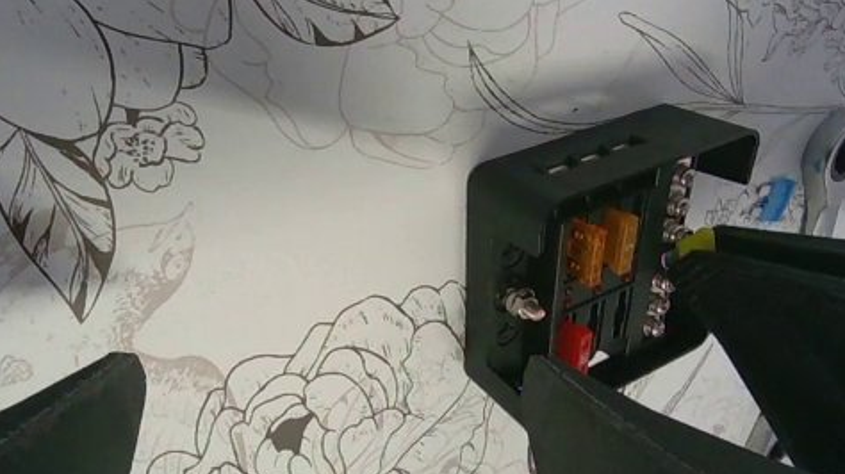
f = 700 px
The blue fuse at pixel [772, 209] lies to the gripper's right.
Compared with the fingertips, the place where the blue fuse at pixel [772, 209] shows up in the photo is higher.
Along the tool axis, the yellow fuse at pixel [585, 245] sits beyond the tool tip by 5.5 cm.
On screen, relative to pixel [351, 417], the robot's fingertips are higher.
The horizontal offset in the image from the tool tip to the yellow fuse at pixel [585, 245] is 7.7 cm to the right.
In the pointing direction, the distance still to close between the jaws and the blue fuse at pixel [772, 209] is 13.3 cm.
